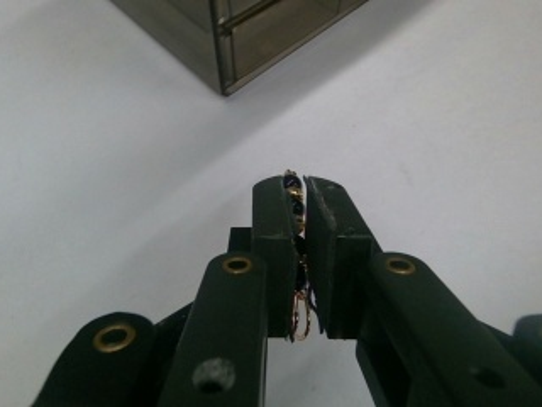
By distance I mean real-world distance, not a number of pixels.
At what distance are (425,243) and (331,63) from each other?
0.328 ft

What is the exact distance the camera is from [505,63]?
0.624 ft

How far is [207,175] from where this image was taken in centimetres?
15.6

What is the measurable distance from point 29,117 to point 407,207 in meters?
0.174

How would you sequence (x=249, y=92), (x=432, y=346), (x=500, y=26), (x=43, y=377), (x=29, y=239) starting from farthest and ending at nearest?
1. (x=500, y=26)
2. (x=249, y=92)
3. (x=29, y=239)
4. (x=43, y=377)
5. (x=432, y=346)

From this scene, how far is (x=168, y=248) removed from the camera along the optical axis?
14.1 cm

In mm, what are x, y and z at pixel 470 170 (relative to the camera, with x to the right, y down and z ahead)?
(86, -14, 161)

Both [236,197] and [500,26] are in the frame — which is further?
[500,26]

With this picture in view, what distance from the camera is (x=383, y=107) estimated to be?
175 millimetres

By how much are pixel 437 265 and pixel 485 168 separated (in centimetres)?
5.2

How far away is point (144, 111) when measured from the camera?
17.0 centimetres

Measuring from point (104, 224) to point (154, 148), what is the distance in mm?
40

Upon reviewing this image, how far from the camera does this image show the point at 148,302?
5.20 inches

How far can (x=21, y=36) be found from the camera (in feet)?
0.626

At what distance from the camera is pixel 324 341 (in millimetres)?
127

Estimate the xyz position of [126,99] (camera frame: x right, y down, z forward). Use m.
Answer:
(-0.069, -0.050, 0.173)

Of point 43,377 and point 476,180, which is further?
point 476,180

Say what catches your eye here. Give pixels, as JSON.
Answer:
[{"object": "thin beaded chain", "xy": [297, 255]}]
